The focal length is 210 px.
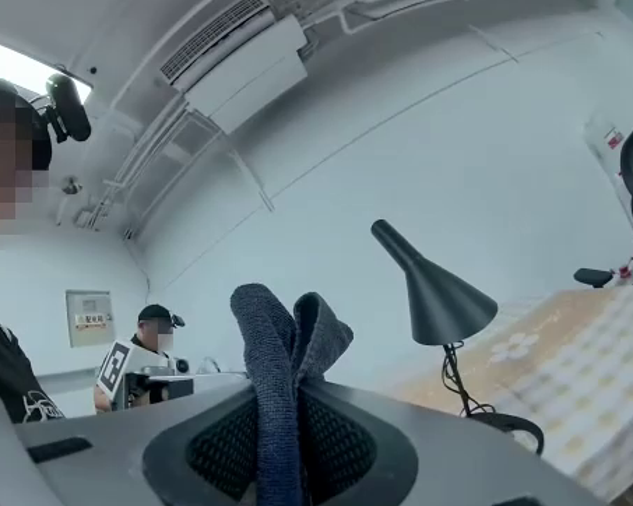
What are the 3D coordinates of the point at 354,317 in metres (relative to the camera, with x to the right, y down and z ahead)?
(0.241, 0.399, 1.282)

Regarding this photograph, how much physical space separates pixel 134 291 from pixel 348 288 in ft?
7.52

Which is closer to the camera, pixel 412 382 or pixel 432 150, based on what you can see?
pixel 412 382

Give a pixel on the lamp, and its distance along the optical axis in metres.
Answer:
(432, 291), 0.316 metres

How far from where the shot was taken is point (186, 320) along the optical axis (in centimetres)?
172.7

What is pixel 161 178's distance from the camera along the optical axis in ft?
6.48

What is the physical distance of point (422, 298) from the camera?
0.32m

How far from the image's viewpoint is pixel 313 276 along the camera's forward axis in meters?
1.42

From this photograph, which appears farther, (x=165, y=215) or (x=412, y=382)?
(x=165, y=215)

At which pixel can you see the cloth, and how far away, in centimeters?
(274,380), 7.8 centimeters

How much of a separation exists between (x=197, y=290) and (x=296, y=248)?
1049mm

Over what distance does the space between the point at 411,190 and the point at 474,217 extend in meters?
0.41

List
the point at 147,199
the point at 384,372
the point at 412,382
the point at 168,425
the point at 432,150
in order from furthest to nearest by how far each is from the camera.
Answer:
the point at 147,199 > the point at 432,150 > the point at 384,372 > the point at 412,382 > the point at 168,425

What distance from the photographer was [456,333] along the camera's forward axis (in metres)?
0.26

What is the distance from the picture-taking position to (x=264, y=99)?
62.15 inches

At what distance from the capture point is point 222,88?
1314 millimetres

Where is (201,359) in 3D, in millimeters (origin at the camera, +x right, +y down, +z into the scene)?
(-1030, 972, 1596)

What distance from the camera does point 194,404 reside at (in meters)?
0.06

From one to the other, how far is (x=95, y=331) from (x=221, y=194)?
1798mm
